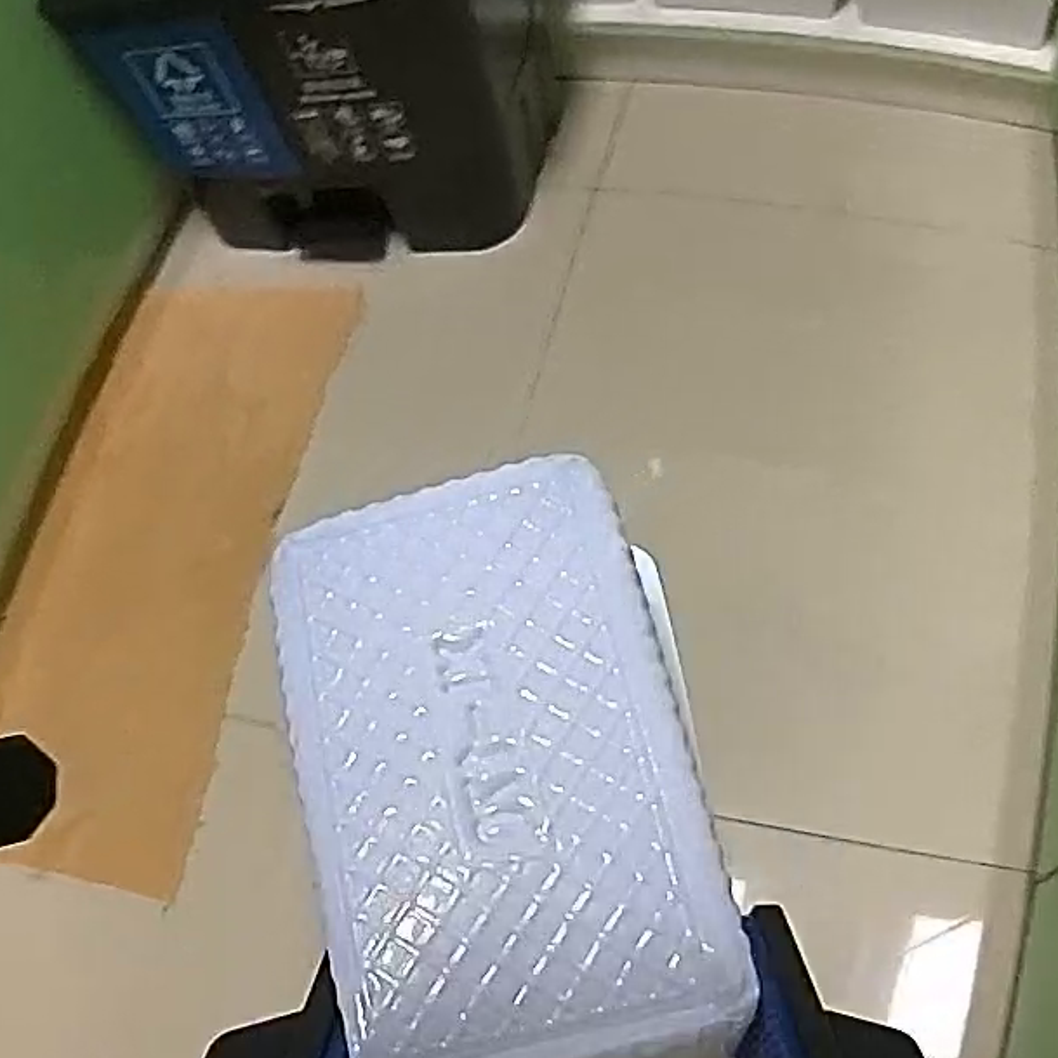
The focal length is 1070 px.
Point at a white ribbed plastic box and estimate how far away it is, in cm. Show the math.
Location: (530, 916)
Edges: (317, 869), (695, 767)
Size in pixels = sqrt((695 - 317)^2 + (869 - 767)^2) = 392 px
Physical size ≈ 3.8 cm
Depth = focal length * physical size / size in pixels = 1070 * 3.8 / 392 = 10.4 cm
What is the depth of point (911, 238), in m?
0.912
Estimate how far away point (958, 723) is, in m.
0.760
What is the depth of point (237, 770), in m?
0.846
